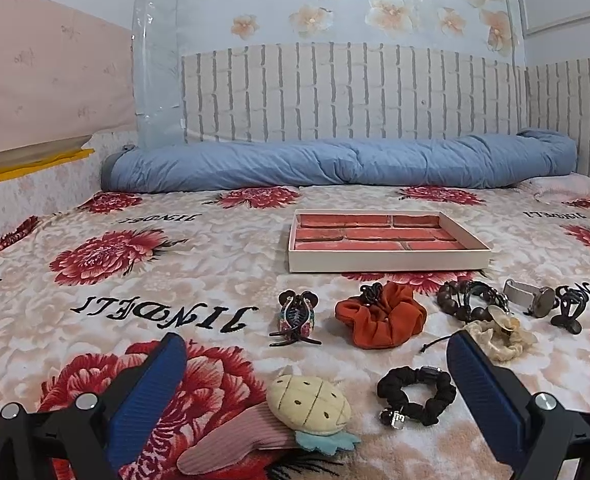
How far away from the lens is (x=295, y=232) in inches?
24.52

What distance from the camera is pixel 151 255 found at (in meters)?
0.547

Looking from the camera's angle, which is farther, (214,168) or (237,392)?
(214,168)

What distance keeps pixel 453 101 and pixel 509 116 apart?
0.359 metres

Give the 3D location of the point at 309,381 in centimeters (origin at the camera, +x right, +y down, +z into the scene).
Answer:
(0.9, 10.2, 21.4)

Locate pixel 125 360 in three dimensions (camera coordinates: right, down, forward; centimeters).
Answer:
(-17.3, 12.0, 27.1)

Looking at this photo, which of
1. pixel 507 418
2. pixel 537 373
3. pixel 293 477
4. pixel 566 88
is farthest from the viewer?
pixel 566 88

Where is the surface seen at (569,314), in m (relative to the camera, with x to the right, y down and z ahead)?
(0.374, 0.101, 0.303)

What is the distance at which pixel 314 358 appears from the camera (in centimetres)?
29.3

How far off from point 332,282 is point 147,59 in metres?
1.525

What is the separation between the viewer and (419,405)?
201 mm

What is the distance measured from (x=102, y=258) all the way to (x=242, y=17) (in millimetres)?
1325

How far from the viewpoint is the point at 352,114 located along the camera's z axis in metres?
1.405

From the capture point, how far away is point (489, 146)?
3.406 feet

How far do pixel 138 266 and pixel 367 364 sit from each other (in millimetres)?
416

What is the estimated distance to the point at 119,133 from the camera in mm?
1211

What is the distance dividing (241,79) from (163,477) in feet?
5.031

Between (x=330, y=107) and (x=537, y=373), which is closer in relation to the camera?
(x=537, y=373)

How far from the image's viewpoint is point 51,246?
62.6cm

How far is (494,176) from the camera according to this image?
3.297ft

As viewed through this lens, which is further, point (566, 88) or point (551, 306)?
point (566, 88)

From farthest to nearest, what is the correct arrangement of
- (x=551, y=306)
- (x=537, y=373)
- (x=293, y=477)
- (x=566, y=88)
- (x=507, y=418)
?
(x=566, y=88) > (x=551, y=306) > (x=537, y=373) > (x=293, y=477) > (x=507, y=418)

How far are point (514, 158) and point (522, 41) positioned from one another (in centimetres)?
92.3
